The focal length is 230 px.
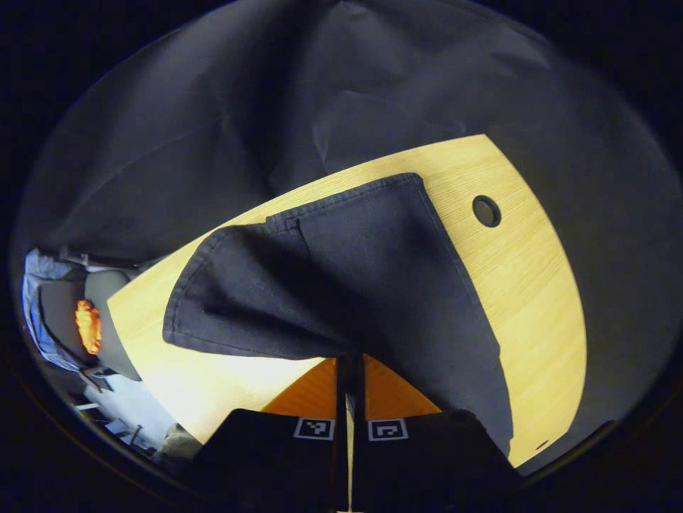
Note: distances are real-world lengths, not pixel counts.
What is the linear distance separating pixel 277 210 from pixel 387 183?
16.4 cm

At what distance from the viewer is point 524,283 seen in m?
0.30

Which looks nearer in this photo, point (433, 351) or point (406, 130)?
point (433, 351)

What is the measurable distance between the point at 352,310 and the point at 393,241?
114mm

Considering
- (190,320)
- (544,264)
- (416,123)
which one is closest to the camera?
(190,320)

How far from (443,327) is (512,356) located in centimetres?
16.8

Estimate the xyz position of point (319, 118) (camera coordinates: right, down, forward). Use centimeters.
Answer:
(-6.5, -43.6, 52.7)

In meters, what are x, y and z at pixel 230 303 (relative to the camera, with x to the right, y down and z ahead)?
(-0.132, 0.061, 0.241)

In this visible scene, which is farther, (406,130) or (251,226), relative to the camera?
(406,130)

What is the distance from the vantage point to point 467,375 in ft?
0.82

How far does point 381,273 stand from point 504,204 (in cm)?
28.3

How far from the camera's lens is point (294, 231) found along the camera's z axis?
29.2 centimetres

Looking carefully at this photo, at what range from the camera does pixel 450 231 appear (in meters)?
0.31

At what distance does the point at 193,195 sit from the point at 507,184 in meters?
0.82

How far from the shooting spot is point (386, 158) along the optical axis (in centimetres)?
33.8

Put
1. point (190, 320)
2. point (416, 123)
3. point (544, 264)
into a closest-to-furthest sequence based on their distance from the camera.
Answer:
point (190, 320) < point (544, 264) < point (416, 123)

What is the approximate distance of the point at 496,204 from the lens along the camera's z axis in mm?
328

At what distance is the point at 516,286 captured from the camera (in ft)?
0.96

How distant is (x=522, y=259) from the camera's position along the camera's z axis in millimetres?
306

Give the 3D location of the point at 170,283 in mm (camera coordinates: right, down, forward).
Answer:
(-261, 44, 273)

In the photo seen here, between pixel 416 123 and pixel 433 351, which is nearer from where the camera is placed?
pixel 433 351

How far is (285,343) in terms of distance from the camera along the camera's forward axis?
21.3cm

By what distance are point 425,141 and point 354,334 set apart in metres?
0.53
